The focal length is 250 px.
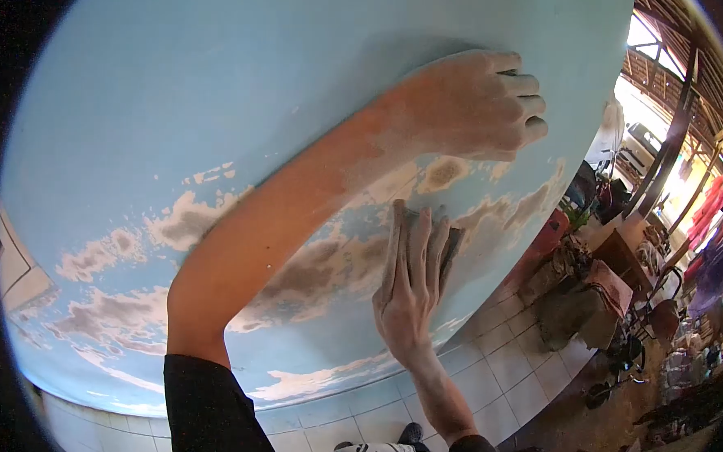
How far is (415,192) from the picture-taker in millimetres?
242

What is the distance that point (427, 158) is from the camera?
0.215 m

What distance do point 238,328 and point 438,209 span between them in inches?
12.94

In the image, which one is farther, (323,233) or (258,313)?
(258,313)

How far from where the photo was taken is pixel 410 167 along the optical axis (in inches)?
8.46

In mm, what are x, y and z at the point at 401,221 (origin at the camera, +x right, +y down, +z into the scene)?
(39, -5, 241)

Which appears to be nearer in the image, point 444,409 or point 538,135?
point 538,135

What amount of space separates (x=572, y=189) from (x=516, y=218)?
1.690 meters

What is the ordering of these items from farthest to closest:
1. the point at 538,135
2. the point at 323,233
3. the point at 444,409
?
the point at 444,409 > the point at 323,233 > the point at 538,135

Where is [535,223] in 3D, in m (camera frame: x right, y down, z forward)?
(0.372, -0.008, 0.443)

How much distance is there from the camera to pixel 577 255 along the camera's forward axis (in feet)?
4.417

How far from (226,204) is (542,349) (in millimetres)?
1911

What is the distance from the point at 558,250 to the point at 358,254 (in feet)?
5.828

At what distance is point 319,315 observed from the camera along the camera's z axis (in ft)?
1.205

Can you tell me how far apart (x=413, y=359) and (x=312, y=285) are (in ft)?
0.508

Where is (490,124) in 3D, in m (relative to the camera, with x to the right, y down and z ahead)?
(0.081, -0.066, 0.135)

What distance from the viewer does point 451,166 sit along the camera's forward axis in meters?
0.231

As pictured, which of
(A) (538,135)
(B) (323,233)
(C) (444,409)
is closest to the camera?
(A) (538,135)

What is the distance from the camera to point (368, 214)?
24.4 cm

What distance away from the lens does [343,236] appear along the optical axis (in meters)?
0.254

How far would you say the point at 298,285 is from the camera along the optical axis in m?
0.289

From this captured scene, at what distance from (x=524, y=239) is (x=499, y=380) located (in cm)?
131.2
